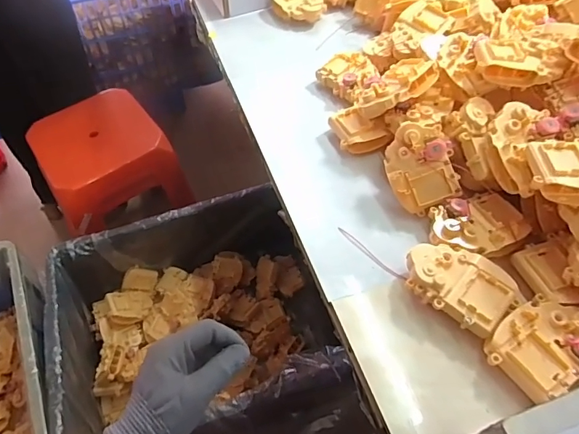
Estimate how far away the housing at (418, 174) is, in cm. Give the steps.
Endpoints: (421, 122), (421, 216)
Actual size ~ 10.8 cm
Size in pixels = 216 - 122 = 94 px
Focal length ~ 430 px
Depth = focal length * actual size / size in pixels = 430 * 10.8 / 94 = 49.4 cm
